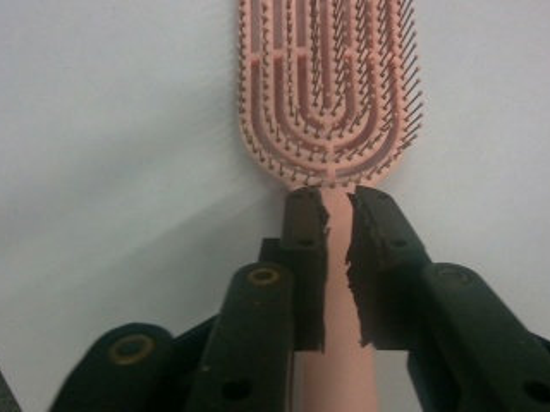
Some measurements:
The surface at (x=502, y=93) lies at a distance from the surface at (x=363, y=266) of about 130 mm.
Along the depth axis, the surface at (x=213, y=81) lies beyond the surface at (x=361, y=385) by 66 mm.
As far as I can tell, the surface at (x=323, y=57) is 157 mm from the camera.
